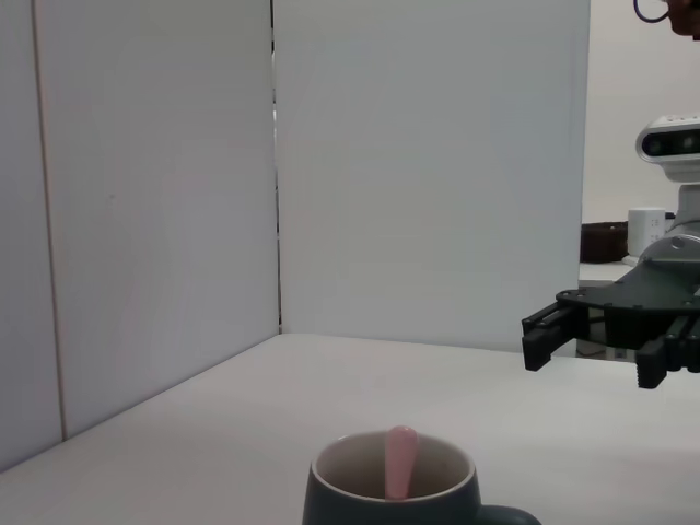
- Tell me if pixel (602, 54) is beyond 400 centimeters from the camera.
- no
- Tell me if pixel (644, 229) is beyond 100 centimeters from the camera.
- yes
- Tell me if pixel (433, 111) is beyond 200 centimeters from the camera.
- no
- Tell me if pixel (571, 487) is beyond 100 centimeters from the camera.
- no
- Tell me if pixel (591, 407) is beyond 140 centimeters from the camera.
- no
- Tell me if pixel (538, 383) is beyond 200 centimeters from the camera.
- no
